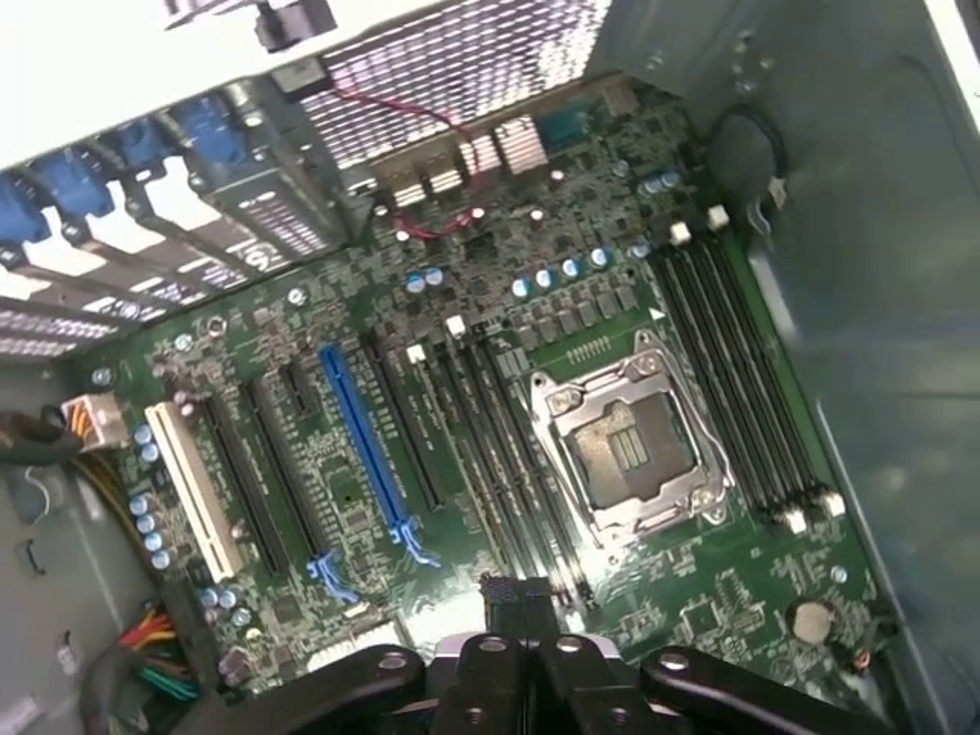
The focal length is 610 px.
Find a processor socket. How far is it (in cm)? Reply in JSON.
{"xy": [634, 452], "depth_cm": 30.0}
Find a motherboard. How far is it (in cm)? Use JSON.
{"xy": [545, 391], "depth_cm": 29.8}
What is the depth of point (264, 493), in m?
0.294
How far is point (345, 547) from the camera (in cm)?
29.5
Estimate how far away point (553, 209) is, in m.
0.302
